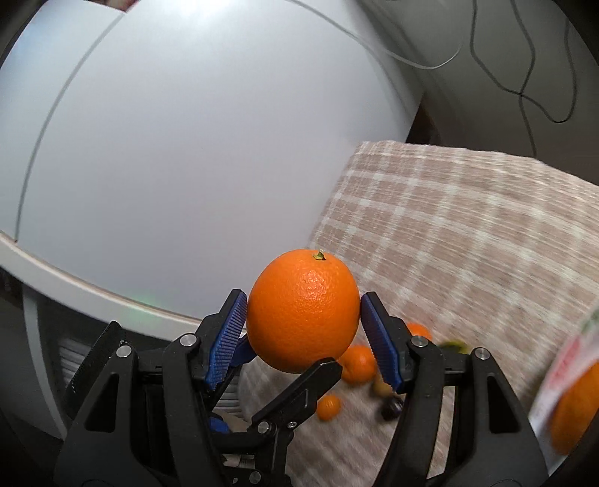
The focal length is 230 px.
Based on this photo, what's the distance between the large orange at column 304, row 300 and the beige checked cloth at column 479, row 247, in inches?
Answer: 5.6 inches.
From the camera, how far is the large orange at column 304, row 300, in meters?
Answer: 0.101 meters.
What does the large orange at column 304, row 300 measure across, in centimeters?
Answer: 5.7 centimeters.
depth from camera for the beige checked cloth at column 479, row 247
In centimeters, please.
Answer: 13.9 centimeters.
